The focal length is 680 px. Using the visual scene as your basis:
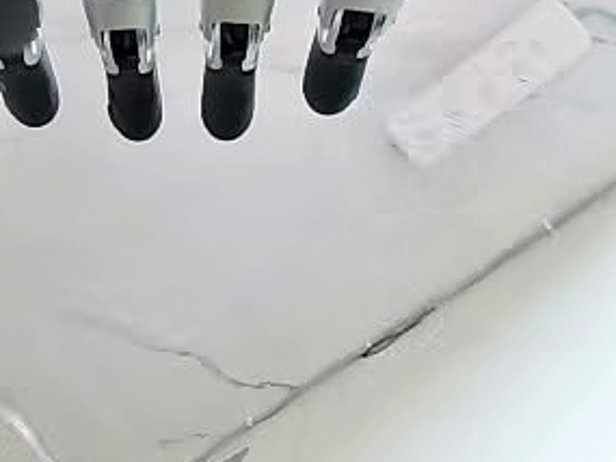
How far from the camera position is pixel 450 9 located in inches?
31.45

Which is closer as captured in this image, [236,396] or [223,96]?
[223,96]

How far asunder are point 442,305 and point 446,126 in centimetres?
20.8

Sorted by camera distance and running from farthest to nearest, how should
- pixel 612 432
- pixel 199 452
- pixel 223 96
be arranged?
pixel 199 452 > pixel 612 432 > pixel 223 96

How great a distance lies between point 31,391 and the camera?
1021 mm

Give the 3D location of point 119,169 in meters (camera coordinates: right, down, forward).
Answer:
(-0.258, -0.084, 0.905)

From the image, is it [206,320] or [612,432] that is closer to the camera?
[612,432]

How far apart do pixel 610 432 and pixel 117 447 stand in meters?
0.796

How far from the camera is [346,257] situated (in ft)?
2.899

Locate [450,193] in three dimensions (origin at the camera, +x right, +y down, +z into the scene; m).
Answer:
(0.160, -0.044, 0.844)

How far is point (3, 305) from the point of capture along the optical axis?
0.993 m

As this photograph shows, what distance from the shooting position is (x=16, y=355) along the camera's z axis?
1011 millimetres

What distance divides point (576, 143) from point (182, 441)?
0.641m

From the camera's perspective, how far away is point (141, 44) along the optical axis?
159 mm

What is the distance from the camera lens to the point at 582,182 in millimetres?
817

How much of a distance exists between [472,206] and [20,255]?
0.631m

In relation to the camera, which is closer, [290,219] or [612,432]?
[612,432]

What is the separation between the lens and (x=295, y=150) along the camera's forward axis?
0.862 m

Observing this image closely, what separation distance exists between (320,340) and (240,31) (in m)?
0.780

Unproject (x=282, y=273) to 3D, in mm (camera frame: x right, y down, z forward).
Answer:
(-36, 56, 902)

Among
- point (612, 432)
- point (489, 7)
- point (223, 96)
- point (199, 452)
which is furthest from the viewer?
point (199, 452)

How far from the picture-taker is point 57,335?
3.237 feet

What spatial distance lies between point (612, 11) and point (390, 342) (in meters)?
0.425
